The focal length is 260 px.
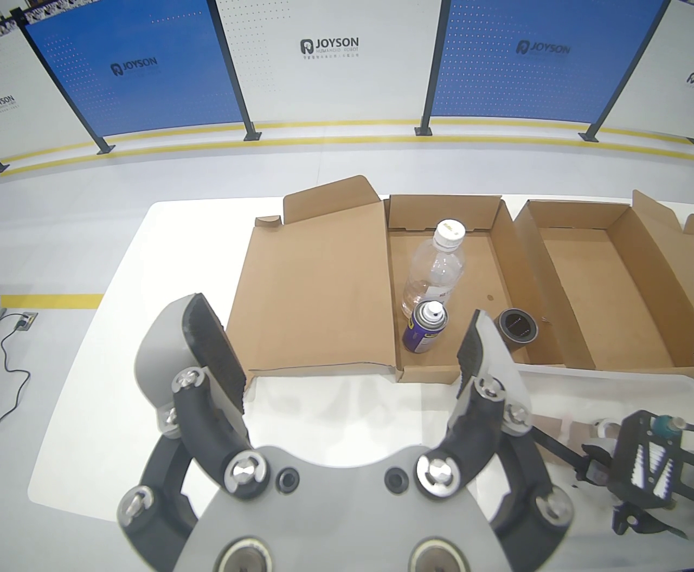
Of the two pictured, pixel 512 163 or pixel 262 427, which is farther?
pixel 512 163

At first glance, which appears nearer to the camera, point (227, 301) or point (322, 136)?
point (227, 301)

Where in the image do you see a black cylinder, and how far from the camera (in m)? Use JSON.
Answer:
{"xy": [519, 324], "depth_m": 0.349}

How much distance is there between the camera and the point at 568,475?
305 millimetres

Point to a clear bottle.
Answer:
(437, 266)

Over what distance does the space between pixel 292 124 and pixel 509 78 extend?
5.760ft

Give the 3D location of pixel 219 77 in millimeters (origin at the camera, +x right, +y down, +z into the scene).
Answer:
(-938, -1682, 1879)

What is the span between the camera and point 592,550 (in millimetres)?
260

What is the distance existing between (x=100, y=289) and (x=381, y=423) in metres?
1.850

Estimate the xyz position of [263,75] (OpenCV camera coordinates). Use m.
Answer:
(-0.597, -1.687, 1.877)

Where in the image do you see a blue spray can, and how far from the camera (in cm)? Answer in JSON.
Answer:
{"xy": [426, 326], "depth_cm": 31.6}

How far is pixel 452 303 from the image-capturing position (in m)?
0.434

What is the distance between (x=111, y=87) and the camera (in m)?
1.893

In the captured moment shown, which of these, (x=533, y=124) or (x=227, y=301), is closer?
(x=227, y=301)

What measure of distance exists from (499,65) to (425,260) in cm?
243.0

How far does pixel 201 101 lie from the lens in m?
2.034

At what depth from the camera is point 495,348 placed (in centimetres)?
9.8

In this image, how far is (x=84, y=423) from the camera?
1.194ft

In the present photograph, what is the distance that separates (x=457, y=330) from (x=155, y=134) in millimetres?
3099

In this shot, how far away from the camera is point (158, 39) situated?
64.52 inches
